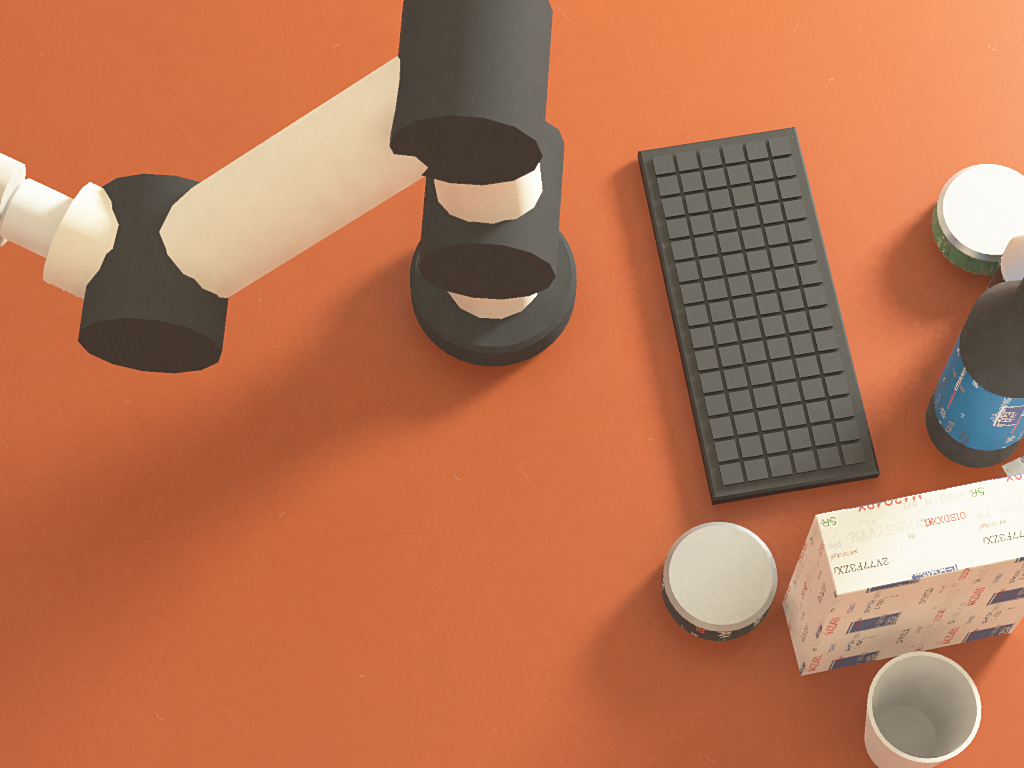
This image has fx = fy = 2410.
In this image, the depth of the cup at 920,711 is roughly 5.8 feet.
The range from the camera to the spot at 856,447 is 6.1 feet.
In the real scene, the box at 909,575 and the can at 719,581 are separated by 0.7 feet, point to point.
